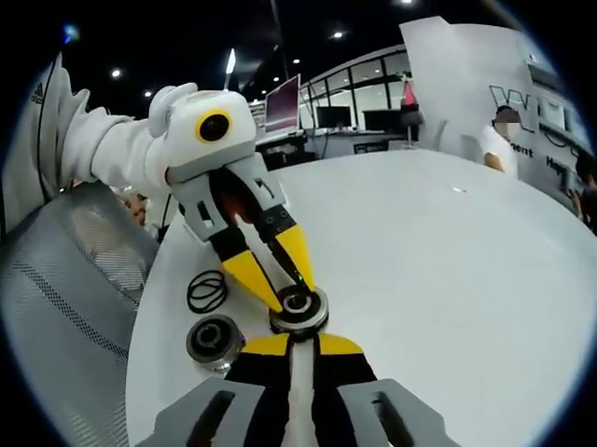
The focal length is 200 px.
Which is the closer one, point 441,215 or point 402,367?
point 402,367

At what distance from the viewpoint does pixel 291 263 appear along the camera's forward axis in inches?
5.51

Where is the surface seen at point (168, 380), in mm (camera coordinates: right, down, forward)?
(-99, 107, 92)

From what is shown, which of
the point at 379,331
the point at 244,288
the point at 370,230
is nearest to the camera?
the point at 379,331

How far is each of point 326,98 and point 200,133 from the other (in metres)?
4.701

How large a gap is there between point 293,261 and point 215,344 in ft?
0.258

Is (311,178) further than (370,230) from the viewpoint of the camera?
Yes

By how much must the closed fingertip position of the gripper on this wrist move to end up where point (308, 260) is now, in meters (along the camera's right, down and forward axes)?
(0.001, -0.045, 0.013)

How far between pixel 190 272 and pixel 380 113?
3268mm

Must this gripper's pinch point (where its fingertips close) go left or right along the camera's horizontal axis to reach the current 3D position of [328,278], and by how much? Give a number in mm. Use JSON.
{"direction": "right", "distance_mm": 21}

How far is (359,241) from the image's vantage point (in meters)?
0.216

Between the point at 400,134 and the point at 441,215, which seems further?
the point at 400,134

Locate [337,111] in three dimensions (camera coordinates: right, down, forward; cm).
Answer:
(46.6, -161.8, 213.7)

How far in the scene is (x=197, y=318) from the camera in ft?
0.485

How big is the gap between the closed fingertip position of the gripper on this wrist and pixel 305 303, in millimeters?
17

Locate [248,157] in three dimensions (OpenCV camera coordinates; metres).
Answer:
(-0.045, -0.068, 0.155)

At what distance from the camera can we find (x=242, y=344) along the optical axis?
115 millimetres

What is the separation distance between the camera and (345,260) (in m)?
0.192

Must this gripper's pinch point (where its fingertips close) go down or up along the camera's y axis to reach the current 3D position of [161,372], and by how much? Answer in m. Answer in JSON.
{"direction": "down", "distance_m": 0.044}

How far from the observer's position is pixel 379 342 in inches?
4.41

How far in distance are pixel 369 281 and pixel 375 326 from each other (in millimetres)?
46

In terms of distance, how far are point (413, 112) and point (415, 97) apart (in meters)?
0.203

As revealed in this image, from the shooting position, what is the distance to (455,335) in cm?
9.6

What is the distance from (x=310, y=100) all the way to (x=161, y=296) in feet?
16.387

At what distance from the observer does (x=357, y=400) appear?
0.144 ft

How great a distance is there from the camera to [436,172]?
17.04 inches

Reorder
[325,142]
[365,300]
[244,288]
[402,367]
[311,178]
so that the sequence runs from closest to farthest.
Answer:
1. [402,367]
2. [365,300]
3. [244,288]
4. [311,178]
5. [325,142]
